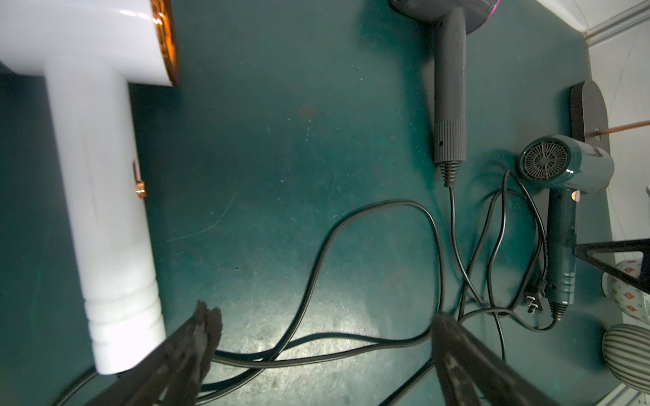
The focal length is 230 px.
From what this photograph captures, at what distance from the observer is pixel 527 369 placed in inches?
12.99

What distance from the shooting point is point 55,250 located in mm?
142

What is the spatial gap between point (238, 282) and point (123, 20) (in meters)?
0.166

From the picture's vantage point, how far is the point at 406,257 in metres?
0.255

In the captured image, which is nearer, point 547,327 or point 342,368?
point 342,368

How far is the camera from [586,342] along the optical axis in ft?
1.331

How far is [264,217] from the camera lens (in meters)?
0.196

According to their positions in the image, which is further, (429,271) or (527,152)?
(527,152)

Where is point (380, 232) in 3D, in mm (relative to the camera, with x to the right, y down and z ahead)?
(63, 37, 243)

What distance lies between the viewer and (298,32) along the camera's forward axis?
224mm

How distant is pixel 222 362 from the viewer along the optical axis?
0.563 ft

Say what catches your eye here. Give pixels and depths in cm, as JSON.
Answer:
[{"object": "white hair dryer", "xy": [102, 210], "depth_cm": 12.3}]

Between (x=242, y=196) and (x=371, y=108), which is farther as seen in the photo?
(x=371, y=108)

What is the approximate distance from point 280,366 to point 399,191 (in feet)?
0.648

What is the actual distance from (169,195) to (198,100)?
0.074 meters

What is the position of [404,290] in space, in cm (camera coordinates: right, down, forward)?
(9.1, 9.7, 25.0)

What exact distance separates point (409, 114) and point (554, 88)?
402mm

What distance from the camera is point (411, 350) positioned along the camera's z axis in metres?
0.247
